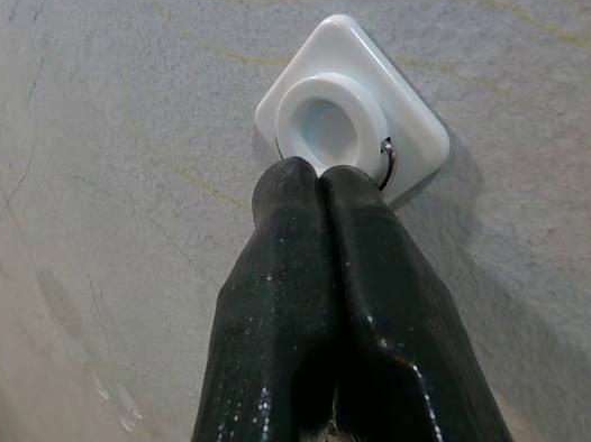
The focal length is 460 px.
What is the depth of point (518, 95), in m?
0.091
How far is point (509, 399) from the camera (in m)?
0.117
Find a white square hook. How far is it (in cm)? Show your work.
Position in the image: (348, 125)
Edge pixels: (292, 59), (405, 193)
Apparent size = √((405 - 292)² + (193 - 59)²) = 175 px
Actual size ≈ 4.5 cm
Distance = focal length · actual size / apparent size = 460 · 4.5 / 175 = 11.8 cm
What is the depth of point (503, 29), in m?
0.089
